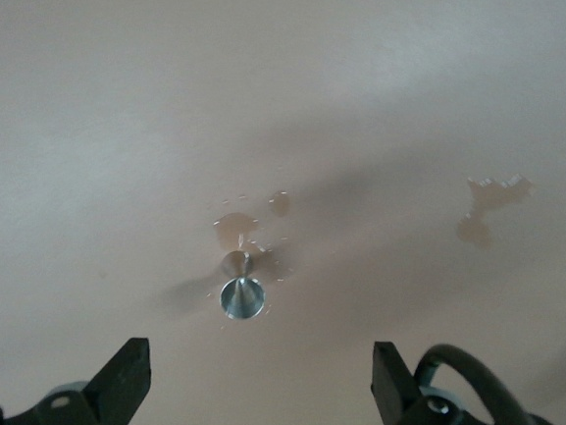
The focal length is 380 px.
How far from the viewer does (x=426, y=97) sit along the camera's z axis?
0.525m

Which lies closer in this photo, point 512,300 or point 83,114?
point 83,114

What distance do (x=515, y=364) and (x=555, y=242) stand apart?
0.700 ft

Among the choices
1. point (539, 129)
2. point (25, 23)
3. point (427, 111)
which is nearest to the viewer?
point (25, 23)

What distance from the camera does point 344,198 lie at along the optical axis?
0.528 meters

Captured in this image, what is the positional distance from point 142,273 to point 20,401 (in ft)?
0.773

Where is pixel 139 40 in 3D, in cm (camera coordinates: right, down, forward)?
(-17.0, -20.4, 45.2)

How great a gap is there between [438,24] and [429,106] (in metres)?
0.109

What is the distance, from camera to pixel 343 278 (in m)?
0.548

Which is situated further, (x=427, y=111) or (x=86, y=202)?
(x=427, y=111)

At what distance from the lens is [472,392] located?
62.0 cm

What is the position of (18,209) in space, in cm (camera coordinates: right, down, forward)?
(-32.1, -0.4, 45.9)

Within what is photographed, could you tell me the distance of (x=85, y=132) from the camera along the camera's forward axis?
45.8 cm

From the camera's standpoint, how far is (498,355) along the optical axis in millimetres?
618

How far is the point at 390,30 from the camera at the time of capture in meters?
0.501

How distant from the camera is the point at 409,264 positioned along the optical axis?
1.846 ft

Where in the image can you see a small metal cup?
[241,296]

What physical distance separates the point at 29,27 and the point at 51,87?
0.218 ft
